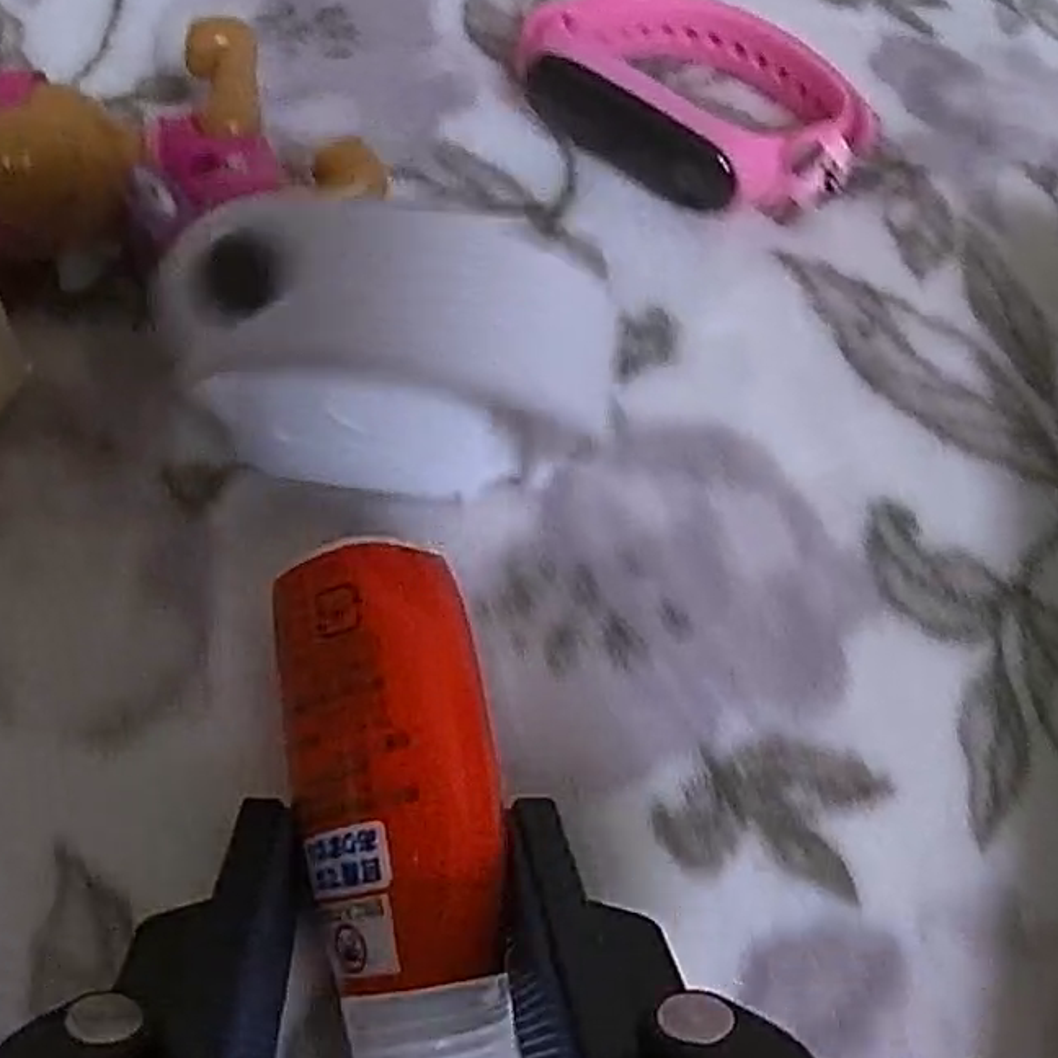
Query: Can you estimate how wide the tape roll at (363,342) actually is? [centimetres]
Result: About 5.6 centimetres.
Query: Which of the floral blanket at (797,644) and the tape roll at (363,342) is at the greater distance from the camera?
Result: The floral blanket.
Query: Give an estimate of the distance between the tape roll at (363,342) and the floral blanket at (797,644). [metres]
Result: About 0.075 metres.
